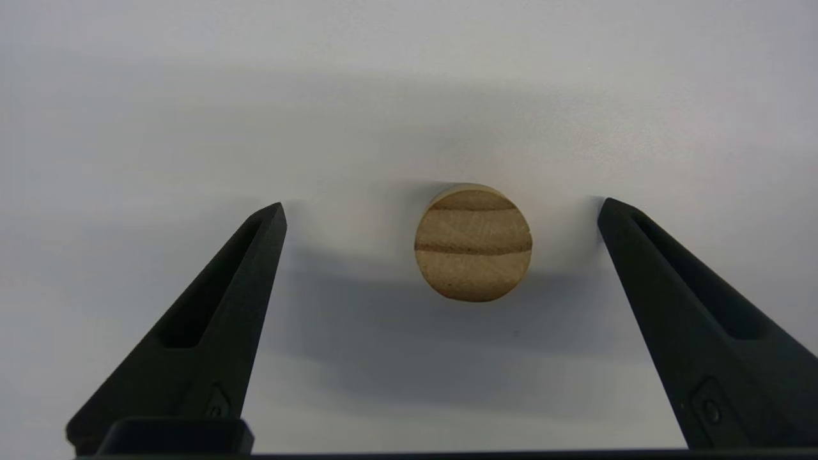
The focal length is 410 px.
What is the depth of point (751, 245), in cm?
12.3
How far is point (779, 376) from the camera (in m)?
0.065
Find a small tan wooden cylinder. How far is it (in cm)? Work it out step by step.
Pixel: (473, 243)
Opposite edges: (414, 237), (531, 248)
Size in pixels = sqrt((531 - 414)^2 + (248 - 237)^2) = 118 px
True size: about 3.1 cm
Depth = focal length * true size / size in pixels = 410 * 3.1 / 118 = 10.8 cm
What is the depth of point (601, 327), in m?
0.134
